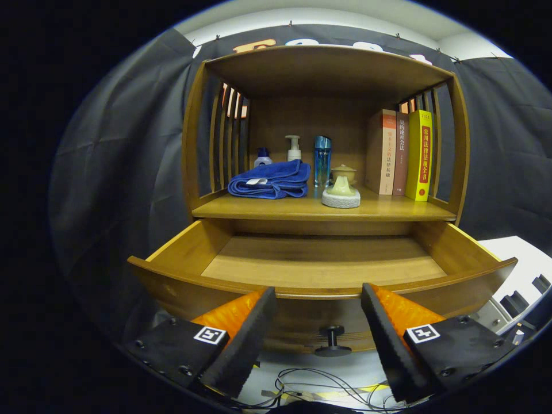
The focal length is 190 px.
Which sits in front relative to the camera, the folded blue towel located at x=271, y=180 or the pump bottle located at x=293, y=148?
the folded blue towel
From where this photo was taken, how far away is pixel x=319, y=132? (in centimetres)
about 60.0 cm
The wooden cabinet located at x=324, y=143 vs the countertop located at x=393, y=210: is the first one farther from the camera? (yes/no)
yes
How distant is pixel x=430, y=236 from the wooden cabinet located at x=324, y=143? (in centimetres)
about 43.6 cm
If I'm looking through this camera, how far away is pixel x=421, y=199? (in centimetres)
about 37.6 cm
